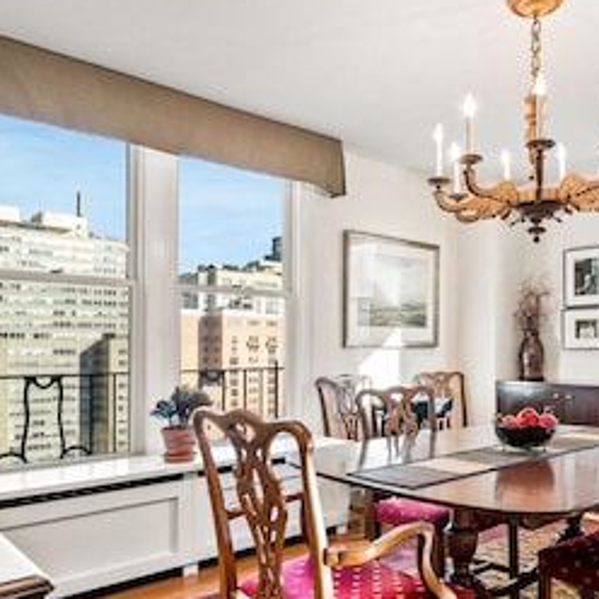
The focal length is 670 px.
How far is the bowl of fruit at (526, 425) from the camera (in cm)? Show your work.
Endpoints: (495, 426), (557, 426)
Actual size ≈ 25.0 cm
Apparent size = 557 − 495 = 62 px
Depth = focal length × actual size ÷ apparent size = 670 × 25.0 ÷ 62 = 270.2 cm
